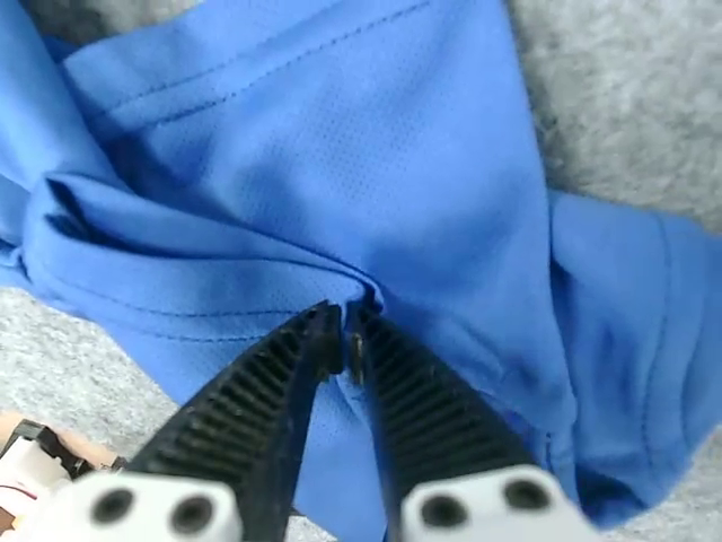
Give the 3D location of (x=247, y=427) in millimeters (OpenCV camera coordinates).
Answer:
(-19, 30, 93)

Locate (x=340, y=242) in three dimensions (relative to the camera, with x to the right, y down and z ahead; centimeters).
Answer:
(-0.4, -0.5, 11.9)

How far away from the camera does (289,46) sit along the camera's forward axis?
0.101 m

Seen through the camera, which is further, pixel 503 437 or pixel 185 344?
pixel 185 344

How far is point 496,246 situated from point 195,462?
7.3cm

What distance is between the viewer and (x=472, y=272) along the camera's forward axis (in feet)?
0.381

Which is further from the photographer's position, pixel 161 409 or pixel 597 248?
pixel 161 409

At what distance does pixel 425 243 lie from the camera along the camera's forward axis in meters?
0.115

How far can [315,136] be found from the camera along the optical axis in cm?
10.7

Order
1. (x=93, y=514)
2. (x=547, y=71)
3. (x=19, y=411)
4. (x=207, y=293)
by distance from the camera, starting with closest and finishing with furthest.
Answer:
(x=93, y=514)
(x=547, y=71)
(x=207, y=293)
(x=19, y=411)

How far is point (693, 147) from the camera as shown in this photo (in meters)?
0.102

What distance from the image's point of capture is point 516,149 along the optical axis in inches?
3.98

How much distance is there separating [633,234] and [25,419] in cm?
27.8

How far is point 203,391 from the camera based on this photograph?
10.0cm

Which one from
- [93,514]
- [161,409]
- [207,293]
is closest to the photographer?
[93,514]

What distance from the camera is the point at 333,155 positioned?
0.356ft

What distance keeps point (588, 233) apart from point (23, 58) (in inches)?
4.65

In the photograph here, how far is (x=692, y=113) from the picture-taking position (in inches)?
3.84

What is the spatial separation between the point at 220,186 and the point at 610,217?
0.085 meters

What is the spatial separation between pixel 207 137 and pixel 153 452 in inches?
2.59

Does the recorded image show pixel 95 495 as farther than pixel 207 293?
No

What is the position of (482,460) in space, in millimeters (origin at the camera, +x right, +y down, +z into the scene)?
(21, 32, 84)

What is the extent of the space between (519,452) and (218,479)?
0.162 feet
